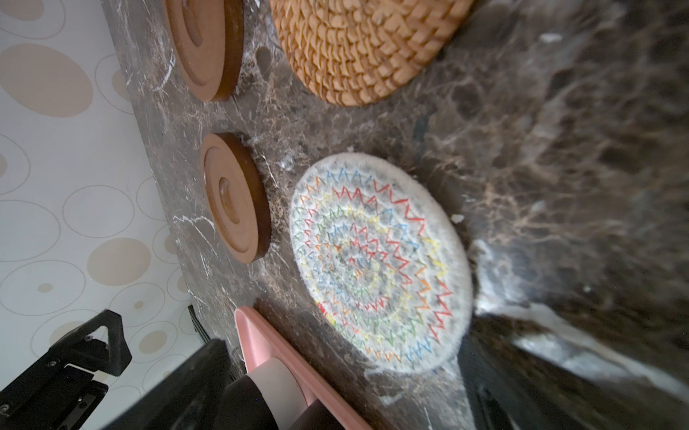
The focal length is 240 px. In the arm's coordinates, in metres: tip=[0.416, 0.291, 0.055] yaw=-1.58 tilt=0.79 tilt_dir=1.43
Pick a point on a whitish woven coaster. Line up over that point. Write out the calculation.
Whitish woven coaster: pixel (379, 251)
Going straight down, the gripper lands at: (387, 308)
Gap right in the image: about -0.006 m
Gap up in the image: about 0.027 m
Image right, in the arm's axes = (cos(yaw), sin(yaw)) = (cos(-1.58), sin(-1.58)) = (-0.009, -1.000)
Image up, in the arm's axes = (-sin(yaw), cos(yaw)) = (1.000, -0.009)
Move = gap right * image right + gap up * image up = -0.006 * (-0.009, -1.000) + 0.027 * (1.000, -0.009) = (0.027, 0.006) m
New position = tip + move = (0.416, 0.291) + (0.027, 0.006) = (0.443, 0.297) m
Distance to move = sqrt(0.027^2 + 0.006^2) = 0.028 m
Lined up before the move (within 0.02 m)? 0.028 >= 0.02, so no
